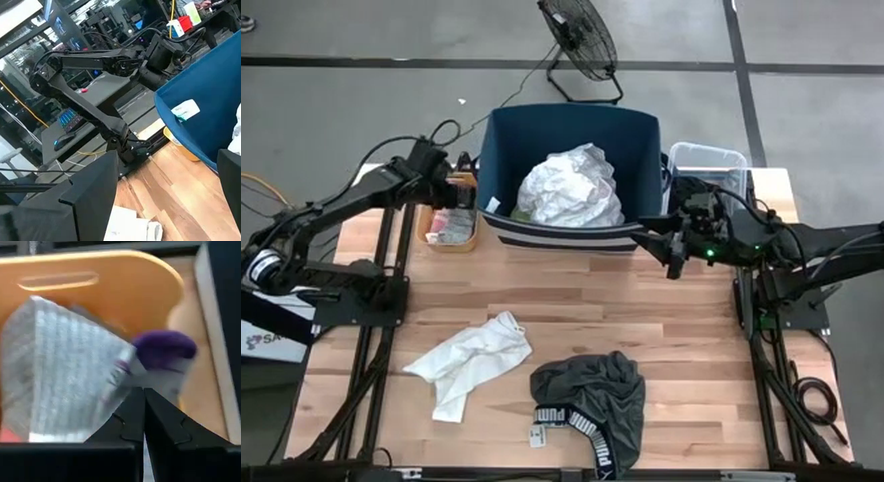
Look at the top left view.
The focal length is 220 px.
The gap from the gripper tips to the bin at pixel <214, 114> is around 37.3 cm.
